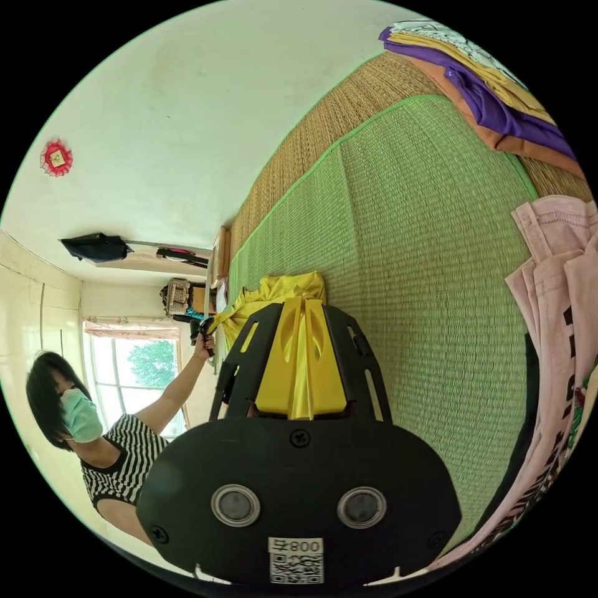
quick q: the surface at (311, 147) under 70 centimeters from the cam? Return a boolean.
true

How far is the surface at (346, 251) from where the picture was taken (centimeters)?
22.6

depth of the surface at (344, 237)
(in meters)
0.228

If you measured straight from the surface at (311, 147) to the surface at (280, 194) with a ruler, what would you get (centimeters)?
15.4

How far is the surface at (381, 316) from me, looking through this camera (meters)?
0.181

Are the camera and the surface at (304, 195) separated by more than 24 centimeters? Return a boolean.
true

